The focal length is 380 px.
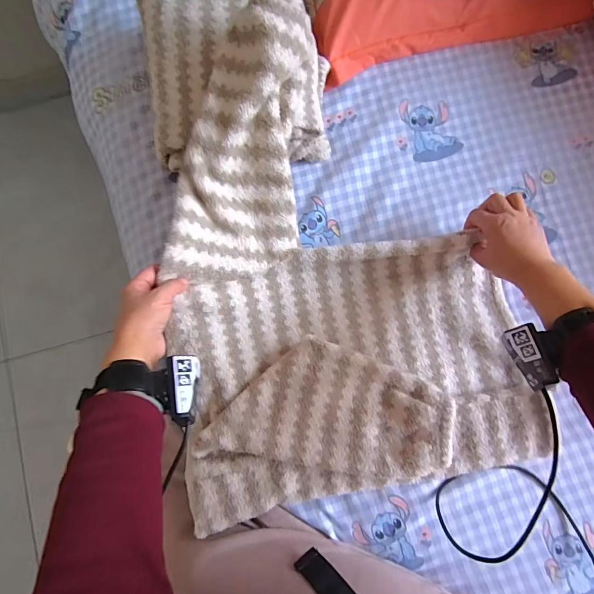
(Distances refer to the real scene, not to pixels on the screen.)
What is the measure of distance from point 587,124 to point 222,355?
70.3cm

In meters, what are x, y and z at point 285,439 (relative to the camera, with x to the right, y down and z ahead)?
(-0.014, 0.184, 0.475)

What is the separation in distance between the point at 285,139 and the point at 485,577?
649 mm

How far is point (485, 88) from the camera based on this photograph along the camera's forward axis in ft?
2.173

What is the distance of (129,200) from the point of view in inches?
23.95

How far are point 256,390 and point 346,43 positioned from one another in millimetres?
549

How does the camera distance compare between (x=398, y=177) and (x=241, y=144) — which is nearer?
(x=241, y=144)

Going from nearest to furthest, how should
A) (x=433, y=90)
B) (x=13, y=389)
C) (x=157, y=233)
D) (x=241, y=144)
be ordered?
1. (x=241, y=144)
2. (x=157, y=233)
3. (x=433, y=90)
4. (x=13, y=389)

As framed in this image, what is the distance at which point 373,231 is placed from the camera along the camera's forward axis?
0.582 m

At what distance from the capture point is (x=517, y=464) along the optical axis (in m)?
0.480

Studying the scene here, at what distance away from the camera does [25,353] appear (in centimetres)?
110.7

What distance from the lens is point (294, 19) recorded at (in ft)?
1.635

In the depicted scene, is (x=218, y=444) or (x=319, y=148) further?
(x=319, y=148)

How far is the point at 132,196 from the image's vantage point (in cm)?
60.6

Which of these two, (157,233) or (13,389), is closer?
(157,233)

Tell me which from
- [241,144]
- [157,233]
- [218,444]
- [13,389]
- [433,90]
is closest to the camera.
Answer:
[218,444]

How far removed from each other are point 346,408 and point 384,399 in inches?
2.14

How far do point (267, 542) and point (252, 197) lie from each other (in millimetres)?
450

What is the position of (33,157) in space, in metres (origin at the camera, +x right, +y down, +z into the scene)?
(-0.850, -0.444, 1.318)

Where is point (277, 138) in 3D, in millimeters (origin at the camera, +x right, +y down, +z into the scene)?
(-23, -205, 519)

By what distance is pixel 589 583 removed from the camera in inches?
17.95

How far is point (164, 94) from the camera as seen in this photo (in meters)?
0.566

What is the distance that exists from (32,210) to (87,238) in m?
0.180
